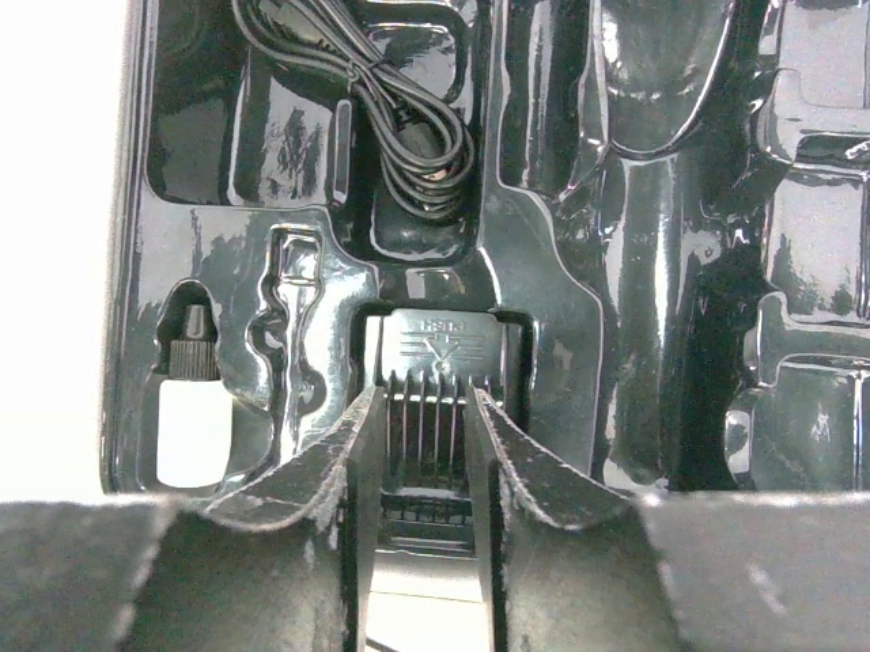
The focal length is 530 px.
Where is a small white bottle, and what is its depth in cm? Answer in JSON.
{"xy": [195, 424], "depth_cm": 15.5}
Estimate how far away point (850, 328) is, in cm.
14.9
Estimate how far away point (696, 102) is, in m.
0.16
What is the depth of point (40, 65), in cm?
21.4
